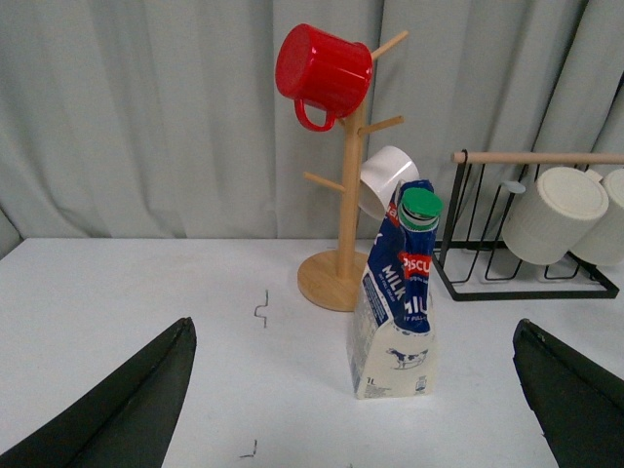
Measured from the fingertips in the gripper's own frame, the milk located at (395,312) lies 2.3 inches to the right, 5.4 inches down and 6.5 inches forward.
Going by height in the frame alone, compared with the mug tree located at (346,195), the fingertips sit lower.
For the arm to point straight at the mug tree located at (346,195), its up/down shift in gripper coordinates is 4.5 inches down.
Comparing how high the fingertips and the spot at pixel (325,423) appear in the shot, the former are higher.
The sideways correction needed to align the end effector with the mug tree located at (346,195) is 1.3 inches to the right.
